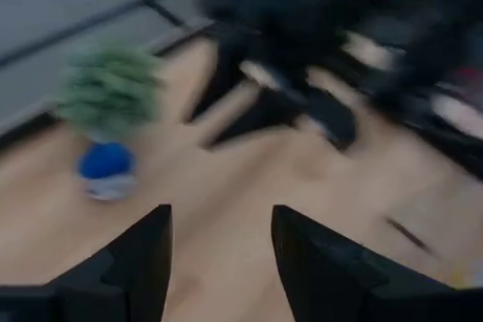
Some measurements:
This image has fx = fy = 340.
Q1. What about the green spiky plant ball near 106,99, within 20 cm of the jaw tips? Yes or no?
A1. No

